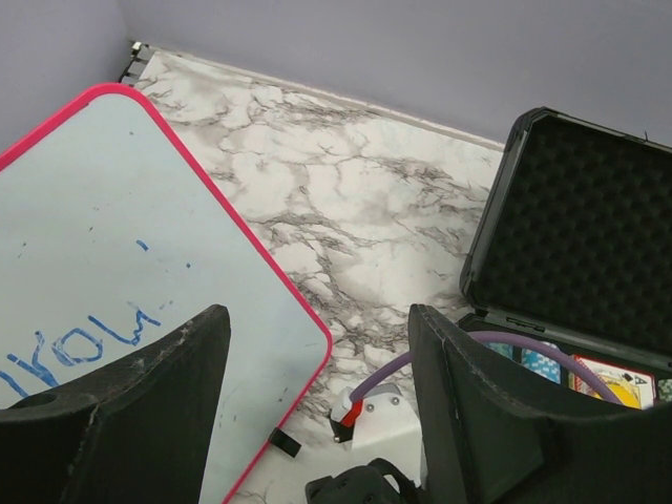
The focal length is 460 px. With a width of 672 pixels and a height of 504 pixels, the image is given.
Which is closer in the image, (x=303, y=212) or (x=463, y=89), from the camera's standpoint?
(x=303, y=212)

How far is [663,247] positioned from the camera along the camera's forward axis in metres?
0.474

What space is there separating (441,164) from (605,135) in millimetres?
214

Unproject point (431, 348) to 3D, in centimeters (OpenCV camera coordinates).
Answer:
(2.4, 2.4, 11.4)

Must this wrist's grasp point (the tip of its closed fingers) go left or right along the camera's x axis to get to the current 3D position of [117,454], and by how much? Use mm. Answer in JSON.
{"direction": "left", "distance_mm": 30}

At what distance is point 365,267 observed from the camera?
534 millimetres

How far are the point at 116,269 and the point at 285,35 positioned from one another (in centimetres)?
42.7

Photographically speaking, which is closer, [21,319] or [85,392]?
[85,392]

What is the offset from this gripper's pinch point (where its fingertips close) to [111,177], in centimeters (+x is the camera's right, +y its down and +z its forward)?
(-12.7, -6.4, 12.0)

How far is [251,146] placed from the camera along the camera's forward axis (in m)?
0.584

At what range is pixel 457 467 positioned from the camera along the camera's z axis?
3.56 inches

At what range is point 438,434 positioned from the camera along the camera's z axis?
0.107 m

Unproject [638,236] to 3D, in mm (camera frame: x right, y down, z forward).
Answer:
(322, -16, 474)

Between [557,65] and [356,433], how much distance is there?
0.486 m

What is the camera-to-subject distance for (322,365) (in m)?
0.436

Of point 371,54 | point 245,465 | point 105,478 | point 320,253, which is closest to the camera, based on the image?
point 105,478

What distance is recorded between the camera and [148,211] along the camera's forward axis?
0.288 m

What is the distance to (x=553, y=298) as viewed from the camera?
0.489m

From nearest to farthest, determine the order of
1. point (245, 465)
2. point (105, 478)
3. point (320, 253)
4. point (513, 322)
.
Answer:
point (105, 478), point (245, 465), point (513, 322), point (320, 253)

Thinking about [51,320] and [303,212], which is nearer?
[51,320]

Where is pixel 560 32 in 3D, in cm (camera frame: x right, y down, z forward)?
(25.0, -24.6, 50.2)

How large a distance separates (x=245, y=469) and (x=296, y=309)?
0.145m

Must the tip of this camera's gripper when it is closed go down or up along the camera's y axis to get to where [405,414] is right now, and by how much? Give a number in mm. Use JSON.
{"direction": "down", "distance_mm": 92}

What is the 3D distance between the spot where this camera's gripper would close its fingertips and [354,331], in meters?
0.356

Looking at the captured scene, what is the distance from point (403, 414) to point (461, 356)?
0.237m

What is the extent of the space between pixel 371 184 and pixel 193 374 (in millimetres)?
499

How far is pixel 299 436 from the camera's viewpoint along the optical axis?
442 mm
